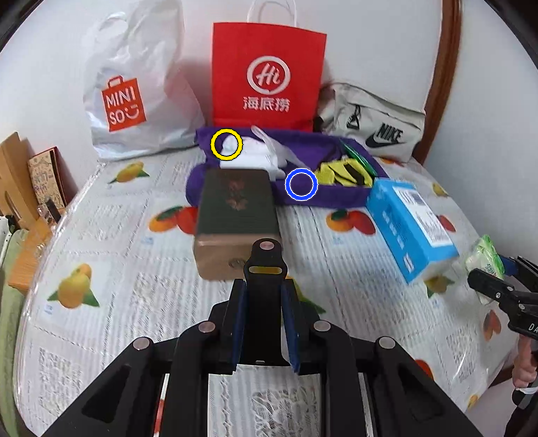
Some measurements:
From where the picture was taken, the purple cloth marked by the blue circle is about 29.7 centimetres away.
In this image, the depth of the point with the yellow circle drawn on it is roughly 39.5 centimetres.
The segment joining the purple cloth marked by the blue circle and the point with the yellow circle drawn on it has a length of 18.7 centimetres.
